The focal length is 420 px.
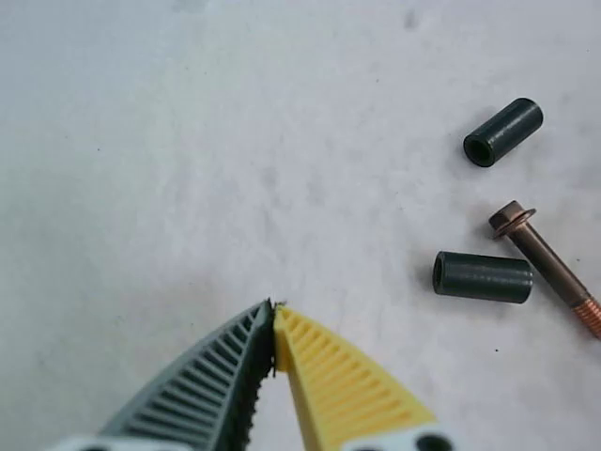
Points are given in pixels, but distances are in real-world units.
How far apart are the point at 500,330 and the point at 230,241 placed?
0.382 feet

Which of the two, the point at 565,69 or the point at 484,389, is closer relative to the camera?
the point at 484,389

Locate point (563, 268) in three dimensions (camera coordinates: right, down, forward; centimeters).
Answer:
(10.4, 1.6, 17.0)

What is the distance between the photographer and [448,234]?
0.599 ft

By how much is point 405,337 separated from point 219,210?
0.097 m

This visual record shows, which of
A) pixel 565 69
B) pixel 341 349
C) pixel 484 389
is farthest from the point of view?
pixel 565 69

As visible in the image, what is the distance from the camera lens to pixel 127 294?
0.181 meters

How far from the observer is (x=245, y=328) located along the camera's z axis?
118mm

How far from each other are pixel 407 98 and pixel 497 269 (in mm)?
96

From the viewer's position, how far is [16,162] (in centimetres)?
21.0

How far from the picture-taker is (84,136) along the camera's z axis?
0.700 feet

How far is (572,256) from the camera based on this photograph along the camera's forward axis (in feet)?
0.575

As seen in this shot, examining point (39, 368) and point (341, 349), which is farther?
point (39, 368)

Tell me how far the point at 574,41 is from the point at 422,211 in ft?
0.421

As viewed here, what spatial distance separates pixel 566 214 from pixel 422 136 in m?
0.071

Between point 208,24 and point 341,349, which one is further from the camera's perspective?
point 208,24

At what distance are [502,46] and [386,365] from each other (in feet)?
0.566

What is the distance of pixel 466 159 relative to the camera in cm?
19.6

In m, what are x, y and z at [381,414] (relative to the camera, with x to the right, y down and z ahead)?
(0.016, 0.037, 0.085)

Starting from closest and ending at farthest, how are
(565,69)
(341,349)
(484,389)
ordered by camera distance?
(341,349)
(484,389)
(565,69)

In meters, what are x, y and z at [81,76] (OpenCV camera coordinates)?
(-0.119, -0.082, 0.228)

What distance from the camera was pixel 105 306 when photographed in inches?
7.07

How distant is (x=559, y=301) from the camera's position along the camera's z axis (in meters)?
0.170
